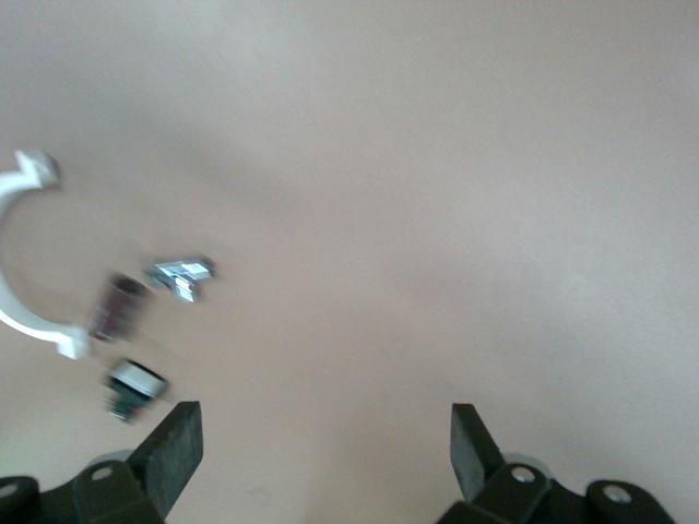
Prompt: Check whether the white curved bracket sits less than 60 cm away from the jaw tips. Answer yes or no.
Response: yes

